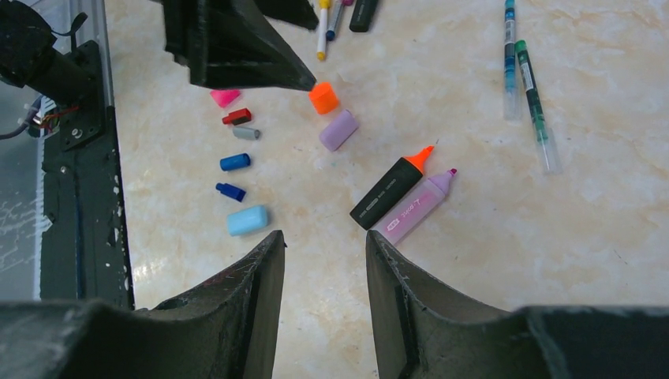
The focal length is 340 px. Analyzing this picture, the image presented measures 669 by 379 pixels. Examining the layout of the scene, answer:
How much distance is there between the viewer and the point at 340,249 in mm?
321

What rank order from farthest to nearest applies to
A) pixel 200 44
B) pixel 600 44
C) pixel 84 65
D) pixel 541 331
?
pixel 84 65 → pixel 600 44 → pixel 200 44 → pixel 541 331

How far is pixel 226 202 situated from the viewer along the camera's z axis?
0.376 metres

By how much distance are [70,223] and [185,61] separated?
335 millimetres

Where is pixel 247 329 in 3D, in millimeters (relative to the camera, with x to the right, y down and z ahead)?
(-20, 32, 78)

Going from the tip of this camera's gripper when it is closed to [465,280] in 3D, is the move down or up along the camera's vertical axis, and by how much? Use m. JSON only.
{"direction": "down", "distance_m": 0.053}

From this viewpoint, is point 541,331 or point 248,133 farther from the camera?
point 248,133

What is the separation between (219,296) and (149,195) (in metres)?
0.387

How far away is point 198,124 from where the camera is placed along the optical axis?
0.430 m

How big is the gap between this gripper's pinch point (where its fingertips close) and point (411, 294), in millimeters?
71

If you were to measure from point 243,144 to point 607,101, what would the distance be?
1.188 ft

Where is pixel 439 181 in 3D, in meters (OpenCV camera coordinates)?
(0.094, -0.010, 0.304)

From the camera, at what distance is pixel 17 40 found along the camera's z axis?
0.402 m

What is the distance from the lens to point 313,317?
30.6 cm

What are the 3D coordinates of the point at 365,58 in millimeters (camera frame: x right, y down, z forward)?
(35, -152, 390)

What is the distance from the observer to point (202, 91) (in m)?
0.448

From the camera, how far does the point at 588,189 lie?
279 millimetres

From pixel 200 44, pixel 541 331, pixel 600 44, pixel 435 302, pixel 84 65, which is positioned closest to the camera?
pixel 541 331

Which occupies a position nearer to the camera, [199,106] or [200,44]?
[200,44]

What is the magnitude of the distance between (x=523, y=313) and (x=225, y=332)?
4.9cm

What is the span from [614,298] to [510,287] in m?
0.070

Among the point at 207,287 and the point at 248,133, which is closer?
the point at 207,287

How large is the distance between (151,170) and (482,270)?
1.280 feet

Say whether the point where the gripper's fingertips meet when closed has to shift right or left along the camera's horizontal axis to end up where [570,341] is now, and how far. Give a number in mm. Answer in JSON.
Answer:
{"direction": "right", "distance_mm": 27}

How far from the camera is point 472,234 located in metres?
0.293

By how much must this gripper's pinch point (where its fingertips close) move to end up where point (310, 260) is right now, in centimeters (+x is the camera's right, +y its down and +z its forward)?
(-1.9, 4.5, 17.7)

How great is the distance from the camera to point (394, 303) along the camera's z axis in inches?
3.25
